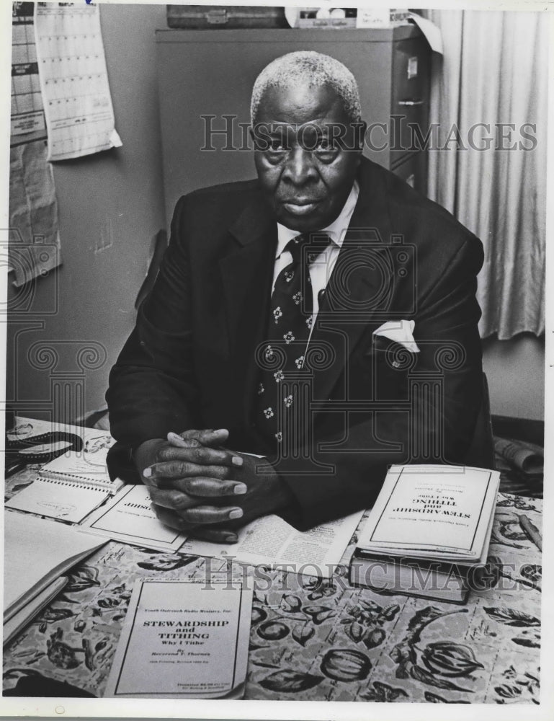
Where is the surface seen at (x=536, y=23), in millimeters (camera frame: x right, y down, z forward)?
(446, -579, 1210)

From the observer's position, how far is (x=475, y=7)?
1.20 m

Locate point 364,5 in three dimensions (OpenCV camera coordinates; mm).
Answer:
(148, -601, 1192)

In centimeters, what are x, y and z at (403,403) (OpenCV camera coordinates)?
(21, 7, 118)

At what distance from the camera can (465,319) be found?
1.20 m

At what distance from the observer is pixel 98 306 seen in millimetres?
1234

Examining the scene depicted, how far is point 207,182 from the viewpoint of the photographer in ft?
4.02

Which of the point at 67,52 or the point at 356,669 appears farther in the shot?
the point at 67,52

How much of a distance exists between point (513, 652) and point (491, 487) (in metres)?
0.23

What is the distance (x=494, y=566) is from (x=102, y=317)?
76 cm

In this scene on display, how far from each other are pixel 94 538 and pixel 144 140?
0.69 meters

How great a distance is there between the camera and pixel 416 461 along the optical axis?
1148 mm

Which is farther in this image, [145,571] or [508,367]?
[508,367]

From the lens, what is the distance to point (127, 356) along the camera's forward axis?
4.09 feet

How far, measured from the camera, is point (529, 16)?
47.5 inches

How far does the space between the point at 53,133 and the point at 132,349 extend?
390 millimetres

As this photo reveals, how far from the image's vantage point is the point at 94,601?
0.97 metres

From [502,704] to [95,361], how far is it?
826 millimetres

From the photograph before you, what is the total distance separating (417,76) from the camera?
123cm

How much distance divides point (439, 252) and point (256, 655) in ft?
2.30
